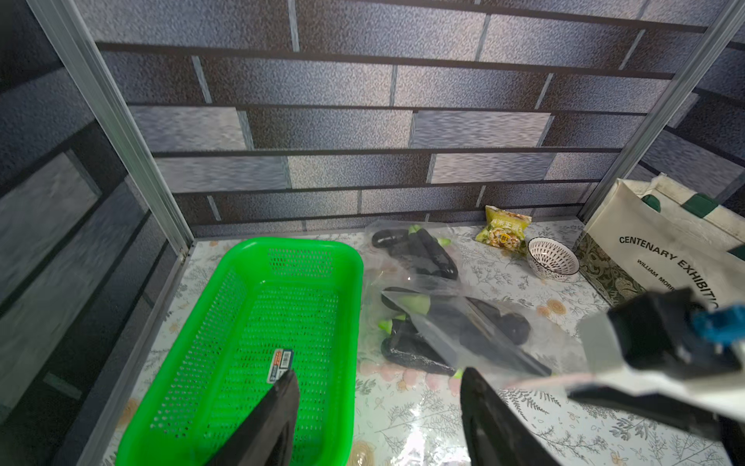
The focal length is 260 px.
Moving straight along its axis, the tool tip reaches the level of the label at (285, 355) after 10.3 in.
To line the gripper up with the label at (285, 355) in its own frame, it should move 6.4 in to the left and 12.2 in down.
